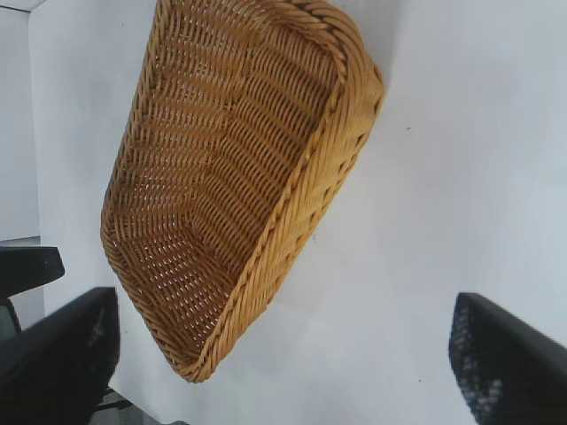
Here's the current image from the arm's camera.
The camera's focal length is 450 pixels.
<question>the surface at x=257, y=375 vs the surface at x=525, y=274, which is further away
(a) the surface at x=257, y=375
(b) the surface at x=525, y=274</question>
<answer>(a) the surface at x=257, y=375</answer>
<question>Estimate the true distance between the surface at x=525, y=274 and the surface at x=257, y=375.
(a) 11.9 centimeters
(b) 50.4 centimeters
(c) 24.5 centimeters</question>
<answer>(c) 24.5 centimeters</answer>
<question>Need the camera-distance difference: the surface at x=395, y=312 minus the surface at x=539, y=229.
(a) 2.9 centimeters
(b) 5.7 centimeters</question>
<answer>(b) 5.7 centimeters</answer>
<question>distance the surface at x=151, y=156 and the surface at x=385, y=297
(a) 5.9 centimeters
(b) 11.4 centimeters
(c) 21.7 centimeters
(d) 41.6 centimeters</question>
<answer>(c) 21.7 centimeters</answer>
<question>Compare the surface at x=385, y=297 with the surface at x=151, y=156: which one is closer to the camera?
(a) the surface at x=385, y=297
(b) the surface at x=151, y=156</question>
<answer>(a) the surface at x=385, y=297</answer>
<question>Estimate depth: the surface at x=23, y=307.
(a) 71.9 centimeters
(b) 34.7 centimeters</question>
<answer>(a) 71.9 centimeters</answer>
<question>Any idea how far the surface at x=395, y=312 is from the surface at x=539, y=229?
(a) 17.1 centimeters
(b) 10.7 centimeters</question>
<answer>(b) 10.7 centimeters</answer>
